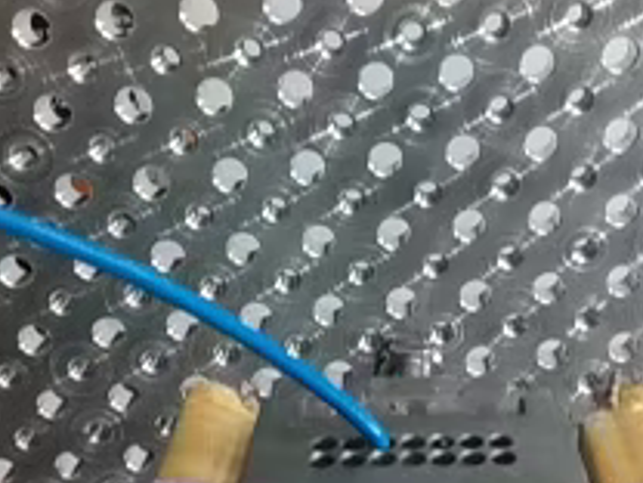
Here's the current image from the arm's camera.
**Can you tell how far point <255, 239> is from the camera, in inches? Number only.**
9.8

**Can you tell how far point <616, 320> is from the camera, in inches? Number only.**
9.7

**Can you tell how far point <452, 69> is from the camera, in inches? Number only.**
9.0

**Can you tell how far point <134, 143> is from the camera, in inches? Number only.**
9.5

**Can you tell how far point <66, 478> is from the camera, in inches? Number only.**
10.8

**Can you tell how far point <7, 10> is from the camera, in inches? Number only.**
9.1

